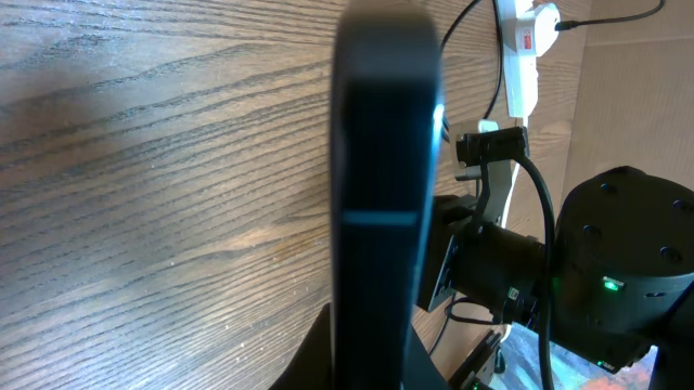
How far back from the socket at (521, 49) is the surface at (644, 120) along the optical axis?
(A) 0.133 meters (B) 0.204 meters (C) 0.314 meters
Answer: C
which one is more distant the surface at (607, 50) or the phone at (386, 185)
(A) the surface at (607, 50) (B) the phone at (386, 185)
Answer: A
Compute the depth of the surface at (464, 242) in camera coordinates.
(A) 0.242 meters (B) 0.736 meters (C) 0.422 meters
Answer: A
Estimate how far from the lens the surface at (257, 51) is.
(A) 0.219 meters (B) 0.105 meters (C) 0.024 meters (D) 0.051 meters
Answer: A
What distance separates the surface at (644, 120) from the phone at (386, 185)?
(A) 0.283 meters (B) 1.795 meters (C) 0.523 meters (D) 0.969 meters
Answer: D
From where this photo was taken, how far away is the surface at (662, 359)?
(A) 0.044 meters (B) 0.090 meters (C) 0.022 meters (D) 0.184 meters
Answer: D
